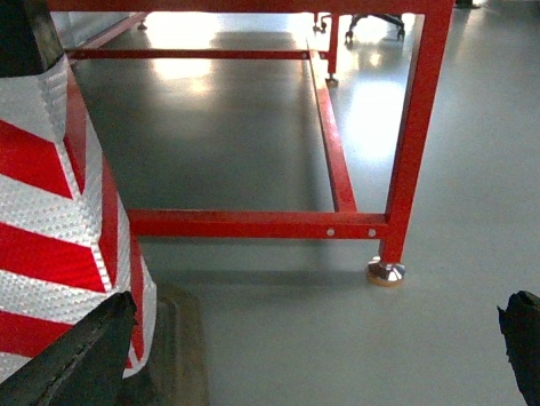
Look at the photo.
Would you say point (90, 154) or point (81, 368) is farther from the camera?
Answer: Point (90, 154)
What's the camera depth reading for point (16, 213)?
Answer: Approx. 0.518 metres
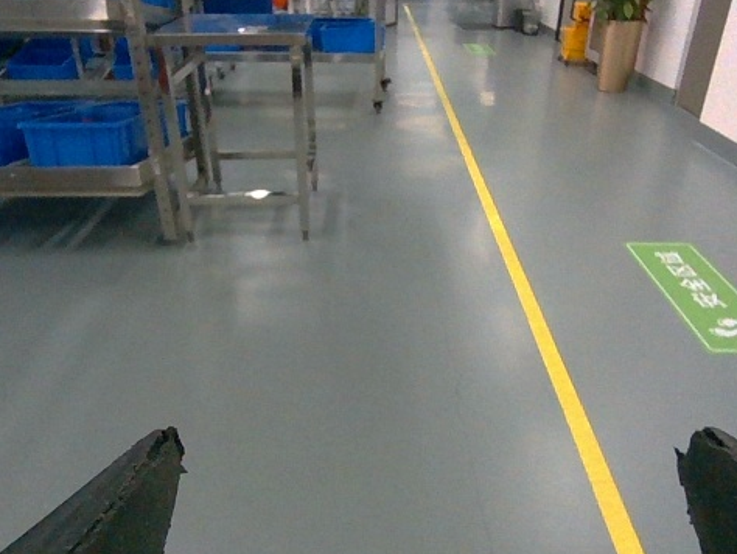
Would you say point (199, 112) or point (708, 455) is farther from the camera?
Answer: Point (199, 112)
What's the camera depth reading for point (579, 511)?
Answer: Approx. 1.326 metres
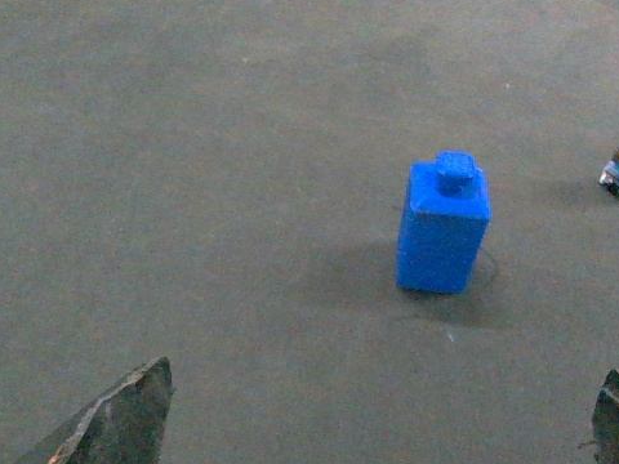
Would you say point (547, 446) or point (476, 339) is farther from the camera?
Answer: Point (476, 339)
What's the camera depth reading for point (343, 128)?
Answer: Approx. 0.492 metres
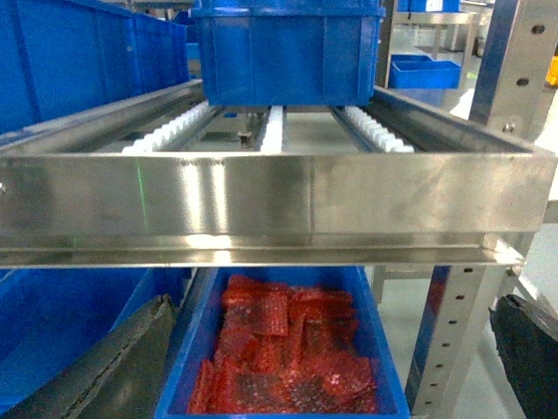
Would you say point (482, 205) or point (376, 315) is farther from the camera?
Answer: Point (376, 315)
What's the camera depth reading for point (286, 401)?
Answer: Approx. 0.642 metres
